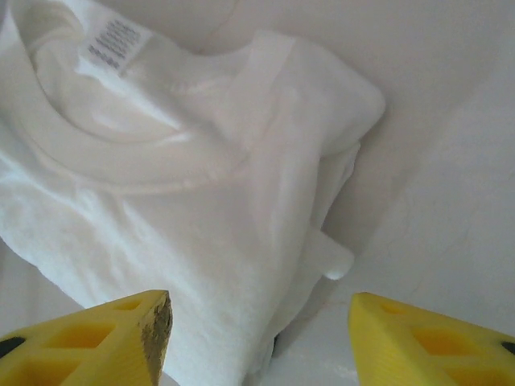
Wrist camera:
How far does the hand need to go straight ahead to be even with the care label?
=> 0.097 m.
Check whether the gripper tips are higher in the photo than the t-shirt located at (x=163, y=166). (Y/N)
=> N.
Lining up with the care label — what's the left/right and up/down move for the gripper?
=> Left 0.071 m and up 0.069 m.
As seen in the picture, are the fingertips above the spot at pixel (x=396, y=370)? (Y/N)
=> Y.
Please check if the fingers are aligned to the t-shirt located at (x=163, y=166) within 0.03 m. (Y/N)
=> N.
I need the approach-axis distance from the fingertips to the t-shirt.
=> 0.075 m.
